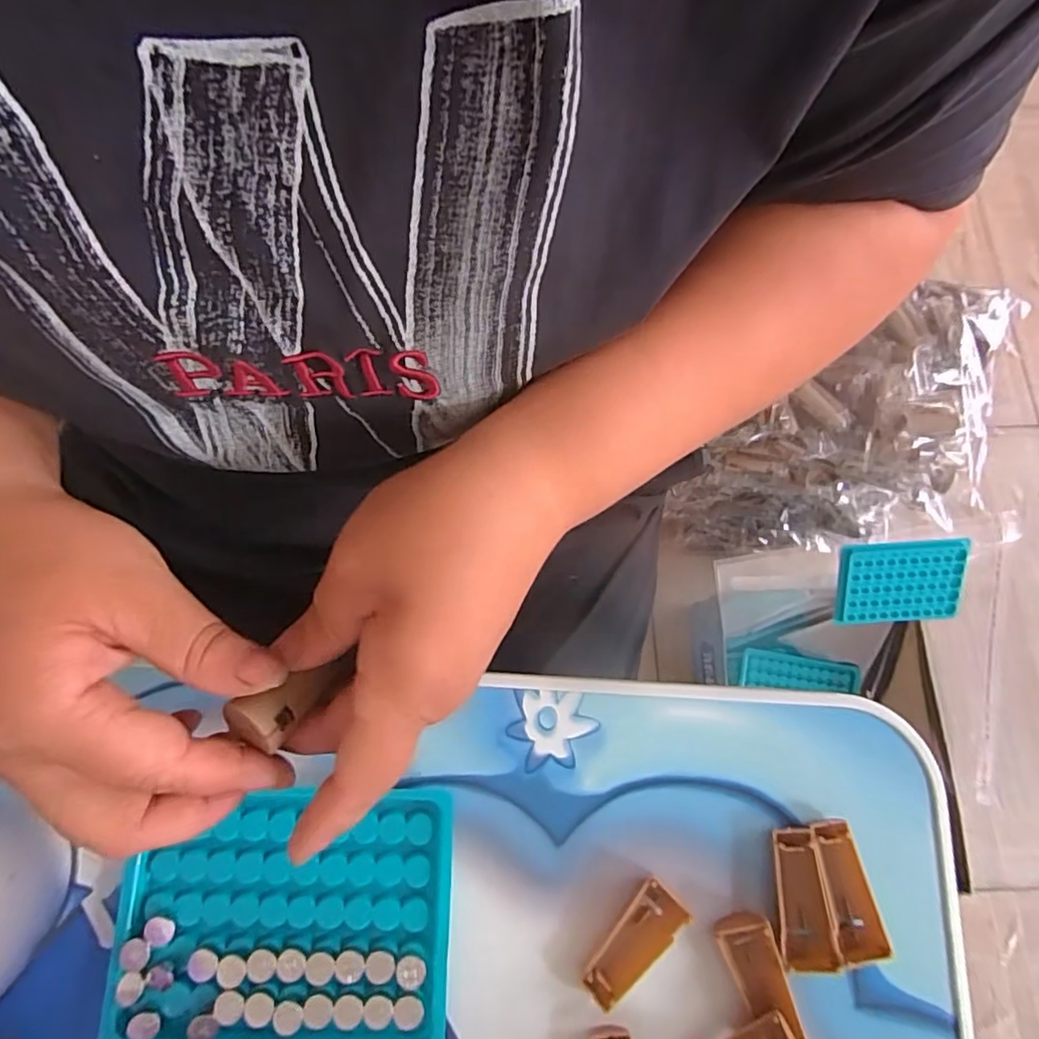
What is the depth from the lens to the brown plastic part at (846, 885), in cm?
23.7
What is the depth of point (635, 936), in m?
0.228
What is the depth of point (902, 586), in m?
0.621
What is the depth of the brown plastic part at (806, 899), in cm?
23.6
